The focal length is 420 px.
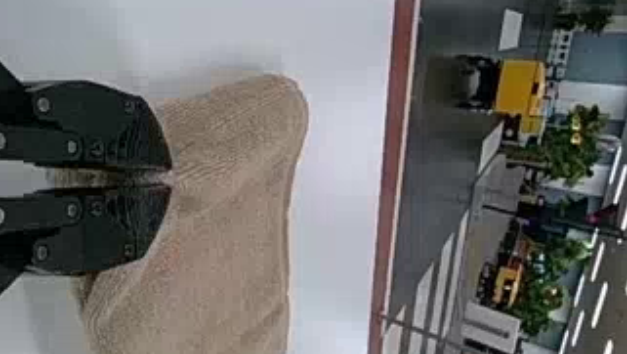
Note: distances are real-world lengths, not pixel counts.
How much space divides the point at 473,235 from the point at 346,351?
7194mm

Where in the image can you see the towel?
(219,239)

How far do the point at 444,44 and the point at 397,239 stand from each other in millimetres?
1734

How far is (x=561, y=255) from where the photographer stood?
1253.2cm

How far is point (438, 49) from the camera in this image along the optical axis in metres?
3.54

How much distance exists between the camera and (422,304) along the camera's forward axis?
5.03m

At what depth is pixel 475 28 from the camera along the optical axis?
4568 millimetres

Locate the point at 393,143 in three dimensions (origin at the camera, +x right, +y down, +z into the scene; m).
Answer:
(0.573, -0.238, 3.041)

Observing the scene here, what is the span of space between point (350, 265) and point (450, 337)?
23.897 ft

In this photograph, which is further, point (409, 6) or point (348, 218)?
point (409, 6)

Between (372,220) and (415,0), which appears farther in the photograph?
(415,0)

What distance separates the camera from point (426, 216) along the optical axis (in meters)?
4.36

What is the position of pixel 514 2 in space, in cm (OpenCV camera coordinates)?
(311.3, -269.5, 651.7)

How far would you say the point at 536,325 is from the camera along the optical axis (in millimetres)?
9663

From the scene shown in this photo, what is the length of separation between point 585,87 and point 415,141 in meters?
13.18

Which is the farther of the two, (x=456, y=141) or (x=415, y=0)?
(x=456, y=141)

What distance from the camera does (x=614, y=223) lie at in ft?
19.06

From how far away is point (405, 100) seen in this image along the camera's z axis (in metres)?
3.08
